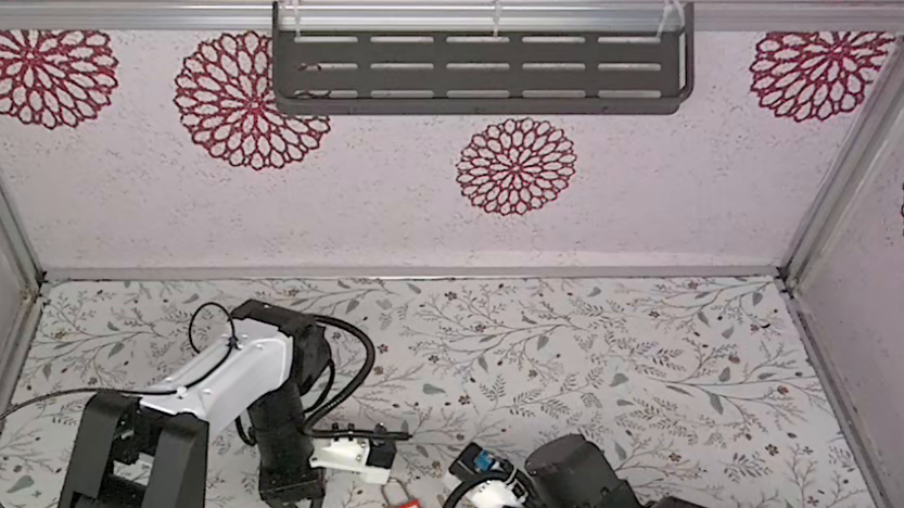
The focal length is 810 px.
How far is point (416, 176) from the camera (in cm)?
114.4
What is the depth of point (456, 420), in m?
1.074
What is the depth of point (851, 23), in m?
0.959
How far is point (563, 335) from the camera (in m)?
1.169
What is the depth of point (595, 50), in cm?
94.8
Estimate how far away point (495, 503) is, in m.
0.764
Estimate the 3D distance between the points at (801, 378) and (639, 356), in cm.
22.2
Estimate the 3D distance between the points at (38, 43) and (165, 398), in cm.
60.6
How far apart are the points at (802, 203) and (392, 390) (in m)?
0.669
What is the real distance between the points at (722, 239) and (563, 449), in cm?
73.1
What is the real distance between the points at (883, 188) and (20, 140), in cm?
116.2
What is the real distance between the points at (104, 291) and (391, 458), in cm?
58.5
